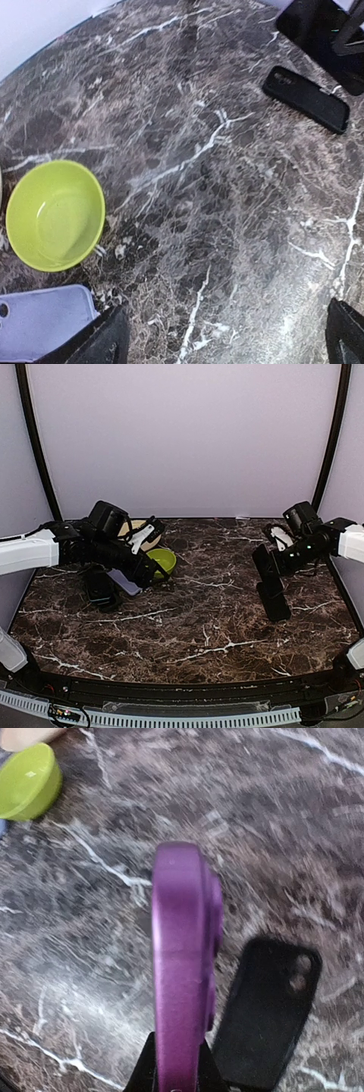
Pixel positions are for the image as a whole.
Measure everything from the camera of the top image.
**Question:** What's the horizontal offset of the case seen at 35,330 from the tool tip in this view? Use centimeters. Tell me briefly.
**Answer:** 20.4 cm to the left.

**Question:** tcp to the case seen at 35,330 along the approach axis, how far
Use centimeters. Tell me briefly.
**Answer:** 5.3 cm or so.

